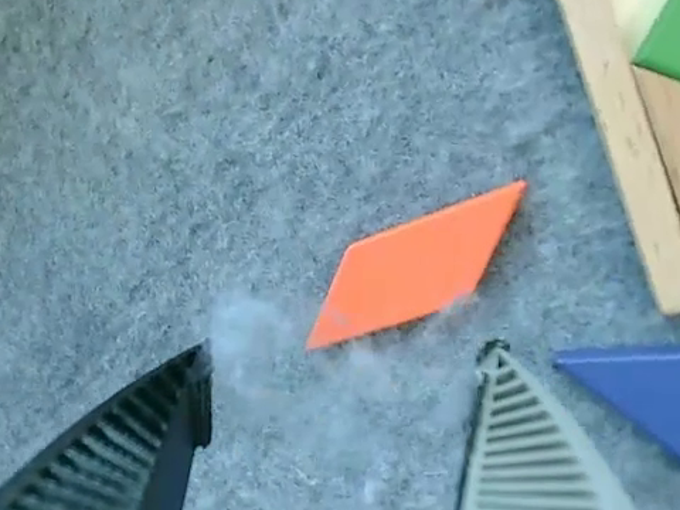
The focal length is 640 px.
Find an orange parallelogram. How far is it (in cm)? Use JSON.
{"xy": [420, 262], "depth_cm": 17.0}
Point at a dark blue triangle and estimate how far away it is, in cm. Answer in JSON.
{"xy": [646, 394], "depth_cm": 15.2}
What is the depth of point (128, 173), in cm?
21.5
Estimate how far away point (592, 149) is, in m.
0.16
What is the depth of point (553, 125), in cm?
16.0
